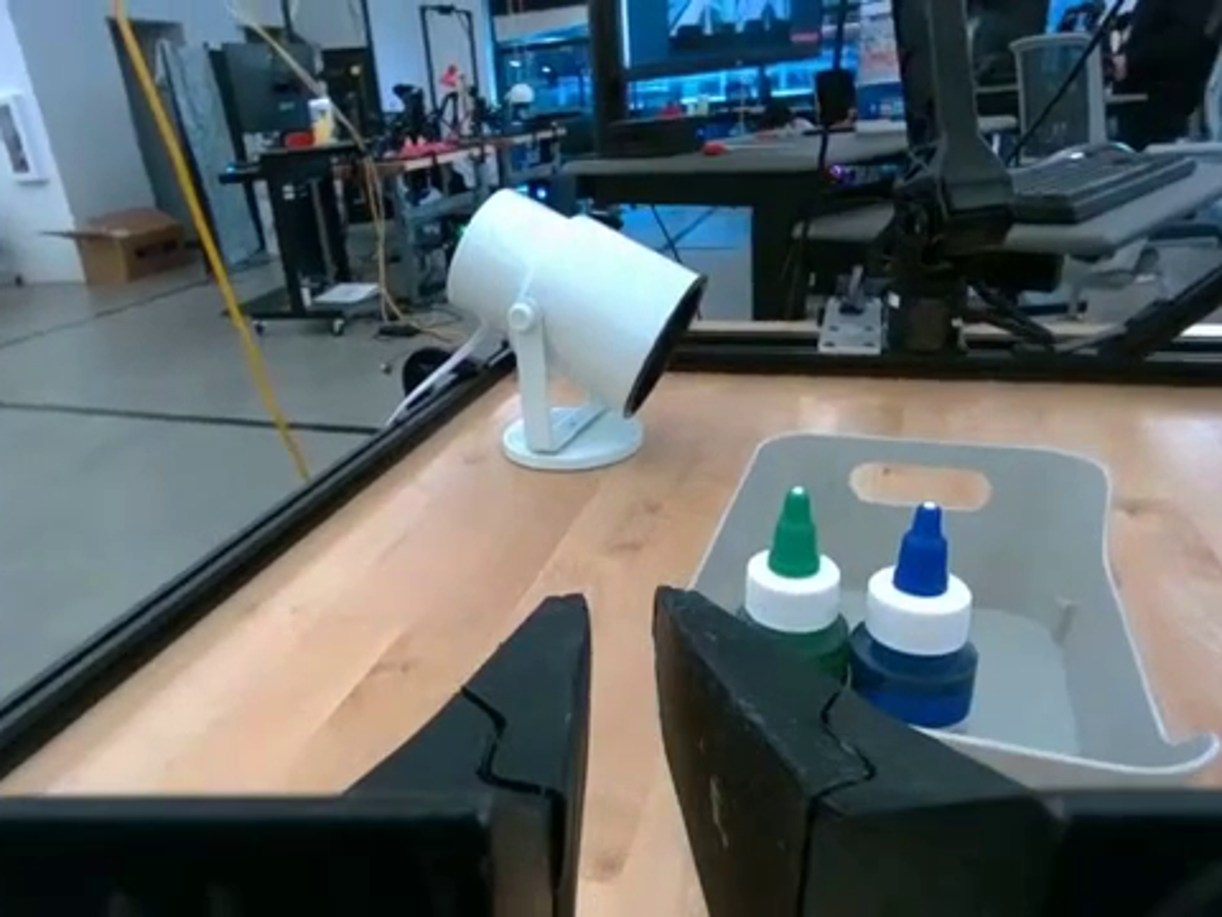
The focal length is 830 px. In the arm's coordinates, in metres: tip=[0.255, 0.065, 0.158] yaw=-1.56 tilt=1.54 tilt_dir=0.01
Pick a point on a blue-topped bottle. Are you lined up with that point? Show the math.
Blue-topped bottle: pixel (915, 612)
Spot straight below the gripper: below the image
Gap right in the image ≈ 0.088 m
Gap up in the image ≈ 0.102 m
Image right, in the arm's axes = (cos(yaw), sin(yaw)) = (cos(-1.56), sin(-1.56)) = (0.011, -1.000)
Image up, in the arm's axes = (-sin(yaw), cos(yaw)) = (1.000, 0.011)
Move = gap right × image right + gap up × image up = 0.088 × (0.011, -1.000) + 0.102 × (1.000, 0.011) = (0.103, -0.087) m
New position = tip + move = (0.255, 0.065) + (0.103, -0.087) = (0.358, -0.022) m
Distance to move = √(0.103² + (-0.087)²) = 0.135 m
Lined up (within 0.02 m)? 0.135 ≥ 0.02, so no
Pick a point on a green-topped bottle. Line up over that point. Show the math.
Green-topped bottle: pixel (793, 574)
Spot straight below the gripper: below the image
Gap right in the image ≈ 0.058 m
Gap up in the image ≈ 0.118 m
Image right, in the arm's axes = (cos(yaw), sin(yaw)) = (cos(-1.56), sin(-1.56)) = (0.011, -1.000)
Image up, in the arm's axes = (-sin(yaw), cos(yaw)) = (1.000, 0.011)
Move = gap right × image right + gap up × image up = 0.058 × (0.011, -1.000) + 0.118 × (1.000, 0.011) = (0.119, -0.057) m
New position = tip + move = (0.255, 0.065) + (0.119, -0.057) = (0.374, 0.008) m
Distance to move = √(0.119² + (-0.057)²) = 0.132 m
Lined up to begin with (within 0.02 m)? 0.132 ≥ 0.02, so no
